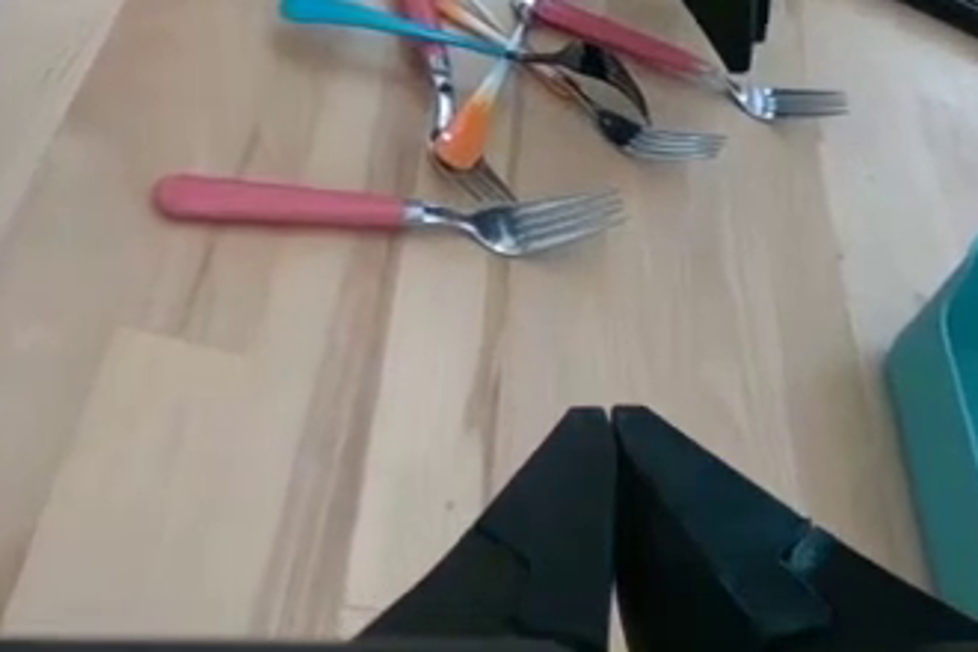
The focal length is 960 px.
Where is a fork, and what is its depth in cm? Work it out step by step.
Location: (517, 229)
Edges: (154, 207), (610, 227)
Apparent span = √((610 − 154)² + (227 − 207)²) = 456 px
Actual span ≈ 20.2 cm
Distance from the camera = focal length × actual span ÷ apparent span = 960 × 20.2 ÷ 456 = 42.5 cm
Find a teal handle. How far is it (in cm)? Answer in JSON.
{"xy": [312, 7], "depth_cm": 43.7}
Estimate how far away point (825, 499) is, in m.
0.410
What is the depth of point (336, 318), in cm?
36.6
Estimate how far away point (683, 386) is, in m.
0.417
